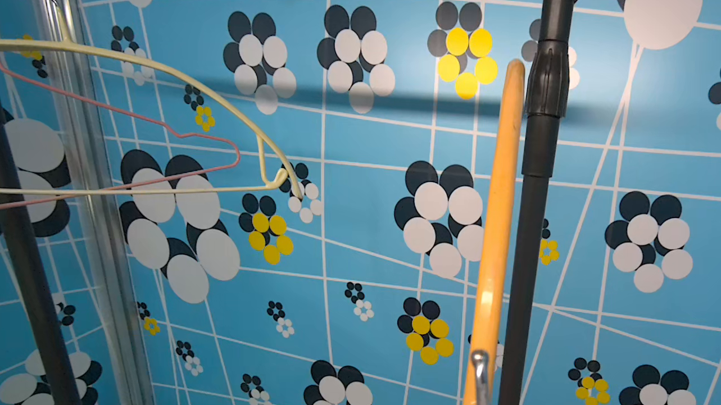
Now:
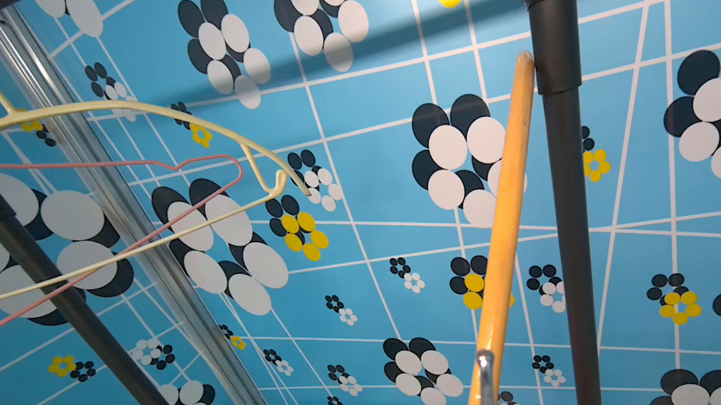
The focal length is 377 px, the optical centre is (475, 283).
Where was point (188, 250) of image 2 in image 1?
[139, 217]
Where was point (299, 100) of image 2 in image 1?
[312, 122]
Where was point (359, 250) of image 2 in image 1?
[320, 266]
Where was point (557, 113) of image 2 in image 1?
[531, 195]
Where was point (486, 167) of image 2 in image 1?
[459, 227]
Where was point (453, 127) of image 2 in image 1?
[440, 186]
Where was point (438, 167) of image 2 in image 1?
[417, 214]
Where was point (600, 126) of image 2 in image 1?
[557, 223]
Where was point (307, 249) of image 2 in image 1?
[268, 251]
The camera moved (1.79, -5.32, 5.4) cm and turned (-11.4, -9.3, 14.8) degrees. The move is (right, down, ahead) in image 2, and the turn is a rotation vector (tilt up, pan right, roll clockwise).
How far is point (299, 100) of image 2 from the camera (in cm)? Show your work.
Match in image 1: (312, 122)
Lens distortion: small, but non-square pixels can throw off triangulation
Estimated depth ≈ 54.8 cm
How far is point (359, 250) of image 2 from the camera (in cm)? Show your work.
Match in image 1: (320, 266)
Lens distortion: small
With the camera's turn undone = (320, 266) rotated by (11.4, 9.3, -14.8) degrees = (376, 224)
Shift in y = 224 - 250 = -26 px
Pixels from centre = 224 - 283 = -59 px
Depth = (focal length × move down - pixels from centre × move ahead) / shift = (377 × (-5.32) - (-59) × 5.4) / (-26) = (-2005.64 - (-318.6)) / (-26) = -1687.04 / (-26) = 64.9 cm
